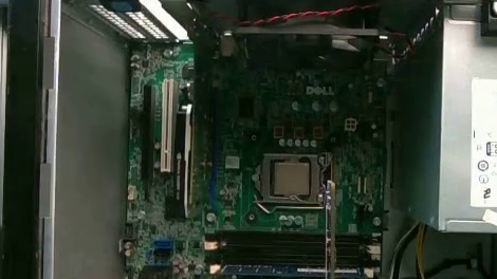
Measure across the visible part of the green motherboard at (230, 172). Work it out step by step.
True size ~ 24.2 cm
Opposite edges: (129, 168), (385, 180)
Size in the image = sqrt((385 - 129)**2 + (180 - 168)**2) = 256 px
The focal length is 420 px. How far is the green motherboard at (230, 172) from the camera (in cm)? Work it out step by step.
Depth = focal length * true size / size in the image = 420 * 24.2 / 256 = 39.7 cm
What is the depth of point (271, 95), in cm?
39.7
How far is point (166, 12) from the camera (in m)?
0.308
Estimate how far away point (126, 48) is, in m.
0.394
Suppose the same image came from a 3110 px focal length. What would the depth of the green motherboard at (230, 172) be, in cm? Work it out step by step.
Depth = focal length * true size / size in the image = 3110 * 24.2 / 256 = 294.0 cm
